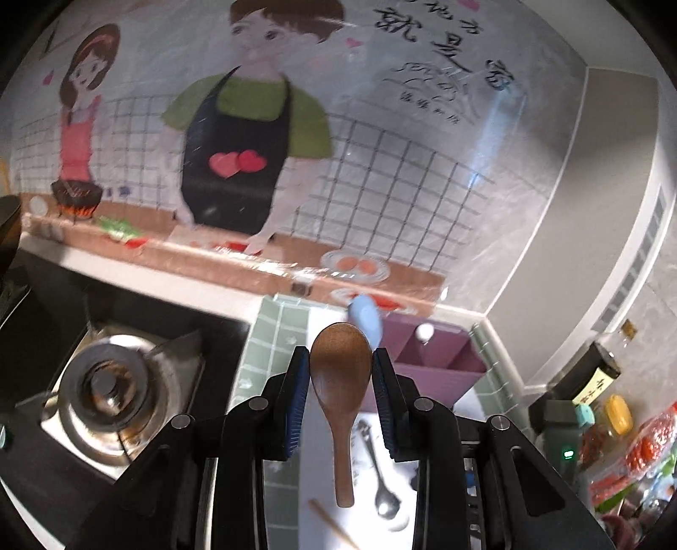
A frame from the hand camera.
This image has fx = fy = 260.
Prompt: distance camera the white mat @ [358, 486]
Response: 22.5 centimeters from the camera.

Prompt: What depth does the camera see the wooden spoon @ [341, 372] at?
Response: Somewhere near 12.3 centimeters.

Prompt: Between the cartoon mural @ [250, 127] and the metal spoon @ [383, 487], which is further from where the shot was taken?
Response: I'd go with the cartoon mural.

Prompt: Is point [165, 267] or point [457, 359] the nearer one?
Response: The nearer one is point [457, 359].

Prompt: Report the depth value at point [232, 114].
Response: Estimated at 28.1 centimeters.

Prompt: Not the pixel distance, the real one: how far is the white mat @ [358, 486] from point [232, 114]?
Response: That's roughly 49.4 centimeters.

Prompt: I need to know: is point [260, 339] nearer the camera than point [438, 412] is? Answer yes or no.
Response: No.

